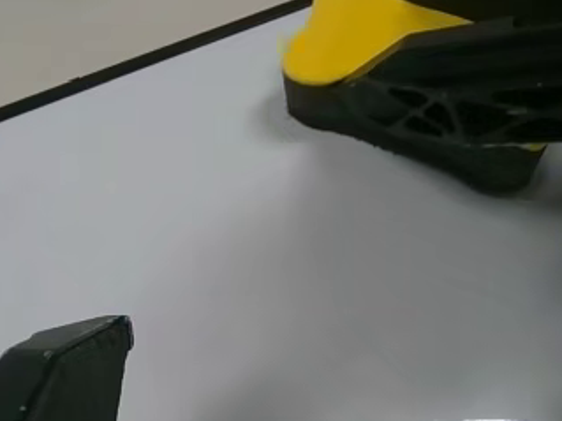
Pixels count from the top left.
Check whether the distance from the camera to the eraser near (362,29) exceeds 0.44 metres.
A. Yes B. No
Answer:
B
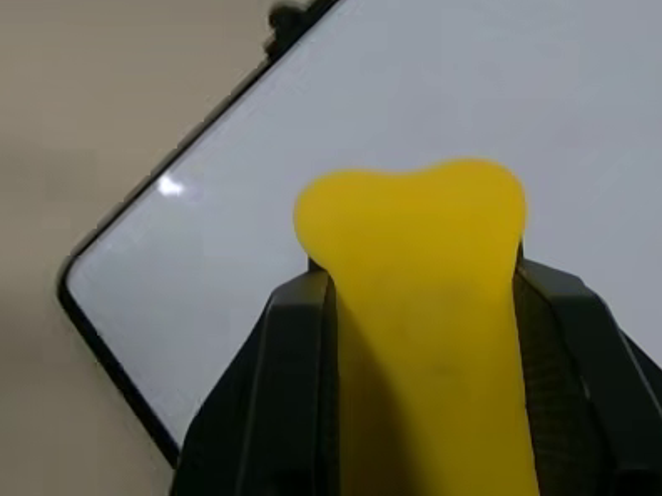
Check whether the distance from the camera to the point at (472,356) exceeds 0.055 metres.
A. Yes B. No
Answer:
A
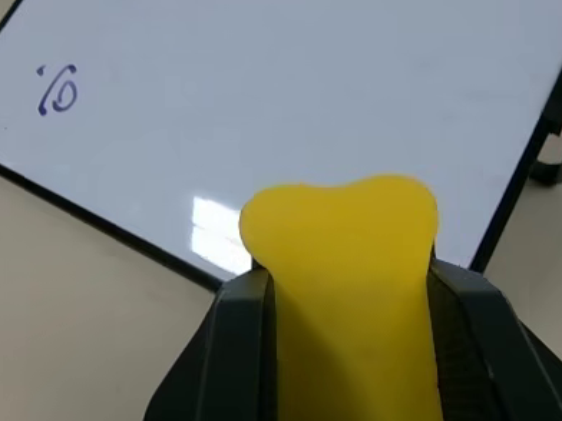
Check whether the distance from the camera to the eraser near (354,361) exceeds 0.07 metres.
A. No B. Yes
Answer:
B
